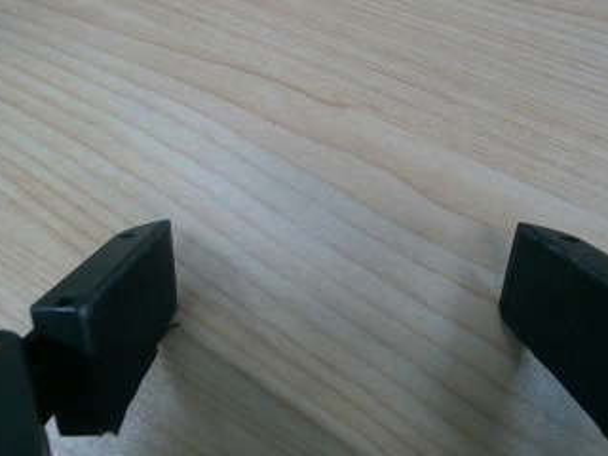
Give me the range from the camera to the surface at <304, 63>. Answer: Roughly 14.0 cm
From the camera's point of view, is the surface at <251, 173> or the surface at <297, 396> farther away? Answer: The surface at <251, 173>
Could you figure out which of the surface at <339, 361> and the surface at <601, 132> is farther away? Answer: The surface at <601, 132>
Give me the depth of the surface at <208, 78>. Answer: Roughly 13.7 cm
